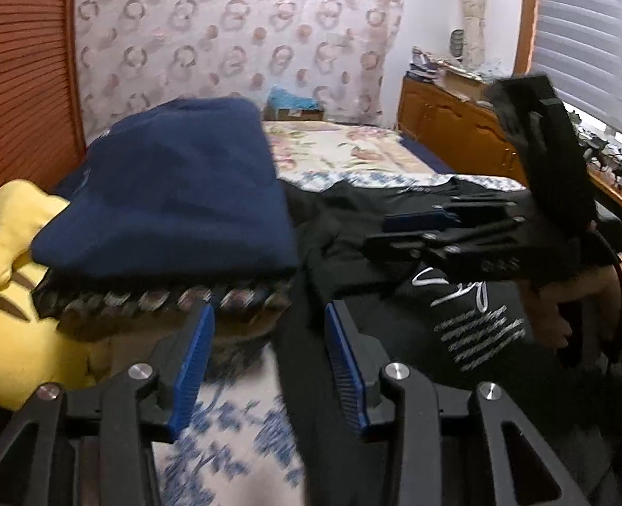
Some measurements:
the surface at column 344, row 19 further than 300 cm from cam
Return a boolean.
False
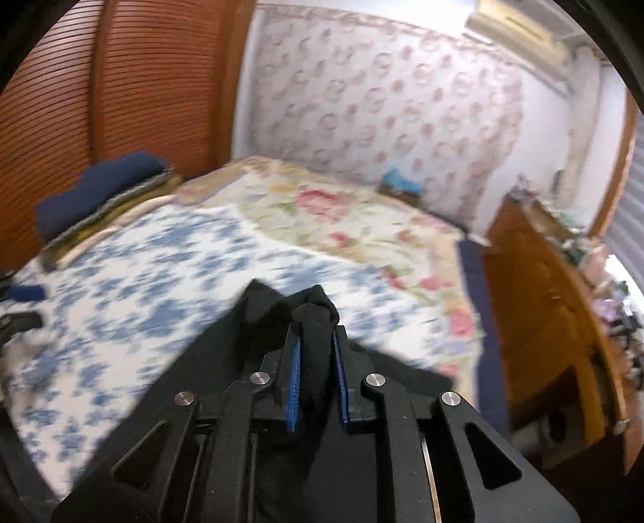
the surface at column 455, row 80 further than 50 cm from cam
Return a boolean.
True
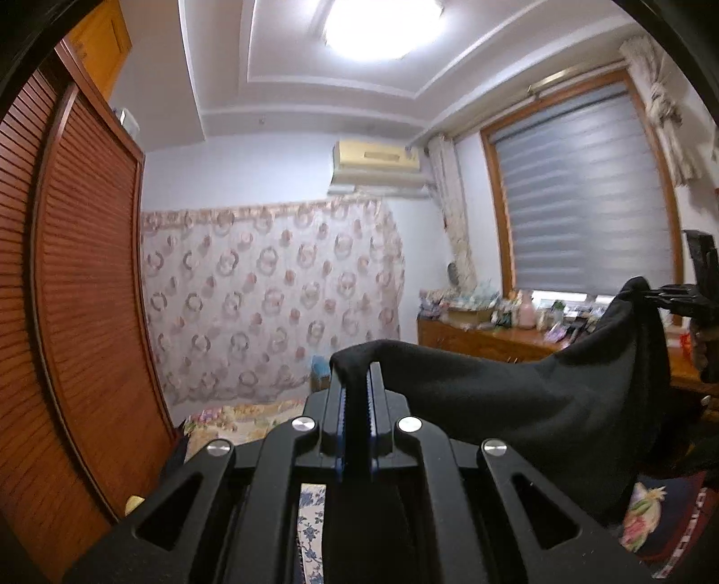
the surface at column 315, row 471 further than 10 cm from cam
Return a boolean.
False
